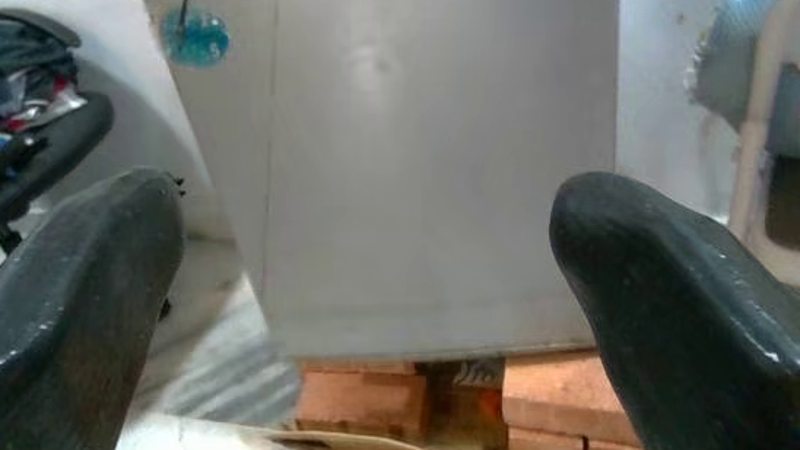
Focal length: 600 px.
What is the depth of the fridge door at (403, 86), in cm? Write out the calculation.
True size ≈ 47.5 cm
Opposite edges: (177, 86), (618, 86)
Size in the image = 618 - 177 = 441 px
Depth = focal length · true size / size in the image = 600 · 47.5 / 441 = 64.6 cm
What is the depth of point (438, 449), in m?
0.93
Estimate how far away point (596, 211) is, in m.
0.09
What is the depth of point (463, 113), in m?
0.64
